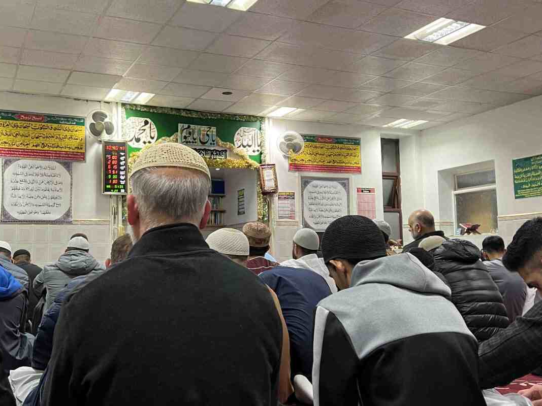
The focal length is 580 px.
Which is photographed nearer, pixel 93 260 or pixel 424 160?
pixel 93 260

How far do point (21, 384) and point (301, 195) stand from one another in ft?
25.8

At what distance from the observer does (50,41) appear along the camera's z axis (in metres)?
6.21

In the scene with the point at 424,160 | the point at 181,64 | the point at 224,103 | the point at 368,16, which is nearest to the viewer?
the point at 368,16

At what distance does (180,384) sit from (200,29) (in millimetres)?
5405

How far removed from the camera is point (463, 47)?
6.83 metres

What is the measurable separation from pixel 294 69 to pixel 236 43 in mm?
1147

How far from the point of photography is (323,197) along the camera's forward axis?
399 inches

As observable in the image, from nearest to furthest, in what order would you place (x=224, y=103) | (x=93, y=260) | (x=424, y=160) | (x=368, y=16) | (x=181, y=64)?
1. (x=93, y=260)
2. (x=368, y=16)
3. (x=181, y=64)
4. (x=224, y=103)
5. (x=424, y=160)

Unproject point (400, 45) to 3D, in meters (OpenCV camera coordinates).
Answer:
(1.50, -1.82, 6.71)

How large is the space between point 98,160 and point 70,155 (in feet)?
1.32

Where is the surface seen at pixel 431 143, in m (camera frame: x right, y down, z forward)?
(3.04, -1.13, 11.00)

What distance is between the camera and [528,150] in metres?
9.10

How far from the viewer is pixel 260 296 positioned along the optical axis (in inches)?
51.1

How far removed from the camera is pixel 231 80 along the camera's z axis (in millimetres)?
7764

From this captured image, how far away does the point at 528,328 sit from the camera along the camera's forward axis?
1.77 metres

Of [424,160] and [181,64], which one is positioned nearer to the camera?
[181,64]

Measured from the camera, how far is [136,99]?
8532 millimetres

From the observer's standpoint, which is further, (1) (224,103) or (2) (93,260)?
(1) (224,103)

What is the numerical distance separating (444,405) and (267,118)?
8.58 meters

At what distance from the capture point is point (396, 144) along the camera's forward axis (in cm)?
1147

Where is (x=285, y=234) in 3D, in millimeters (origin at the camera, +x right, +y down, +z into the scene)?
(248, 528, 9741)

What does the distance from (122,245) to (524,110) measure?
8128 millimetres
